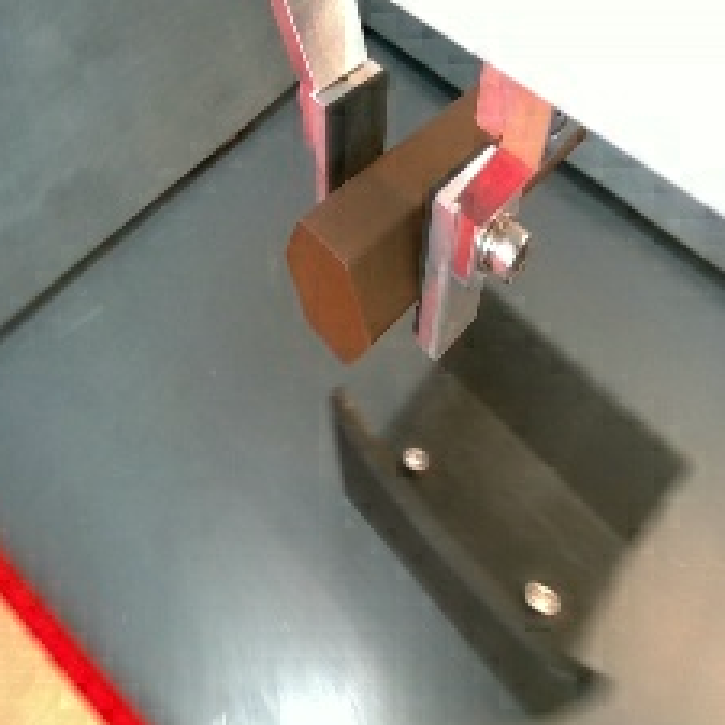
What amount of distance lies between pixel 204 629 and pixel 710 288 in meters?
0.321

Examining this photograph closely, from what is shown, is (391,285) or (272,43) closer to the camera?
(391,285)

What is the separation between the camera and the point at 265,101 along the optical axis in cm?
38.0

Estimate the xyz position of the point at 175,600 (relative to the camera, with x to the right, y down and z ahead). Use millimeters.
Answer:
(-91, 87, 243)

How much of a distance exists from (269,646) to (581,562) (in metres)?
0.149

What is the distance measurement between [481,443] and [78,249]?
0.881ft

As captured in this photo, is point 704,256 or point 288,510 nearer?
point 288,510

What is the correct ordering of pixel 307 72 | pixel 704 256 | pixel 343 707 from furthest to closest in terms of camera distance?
pixel 704 256 → pixel 343 707 → pixel 307 72

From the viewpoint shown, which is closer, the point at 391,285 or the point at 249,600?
the point at 391,285

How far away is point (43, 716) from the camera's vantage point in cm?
17.9

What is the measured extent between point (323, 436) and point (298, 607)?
2.71 inches

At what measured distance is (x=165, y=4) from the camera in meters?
0.341

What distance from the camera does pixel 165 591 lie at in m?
0.245

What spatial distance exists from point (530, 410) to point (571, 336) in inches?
2.39

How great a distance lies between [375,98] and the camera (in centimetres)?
13.8

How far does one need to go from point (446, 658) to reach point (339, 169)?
0.172m

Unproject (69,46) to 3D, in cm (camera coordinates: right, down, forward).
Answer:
(-18.4, -14.8, 31.6)

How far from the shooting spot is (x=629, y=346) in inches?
11.42

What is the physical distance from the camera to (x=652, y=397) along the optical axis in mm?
276

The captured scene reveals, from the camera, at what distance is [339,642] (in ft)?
0.761

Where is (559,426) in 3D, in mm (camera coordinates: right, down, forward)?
(97, 24, 249)

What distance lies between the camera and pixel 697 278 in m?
0.308

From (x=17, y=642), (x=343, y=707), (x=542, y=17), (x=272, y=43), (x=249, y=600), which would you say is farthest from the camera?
(x=272, y=43)
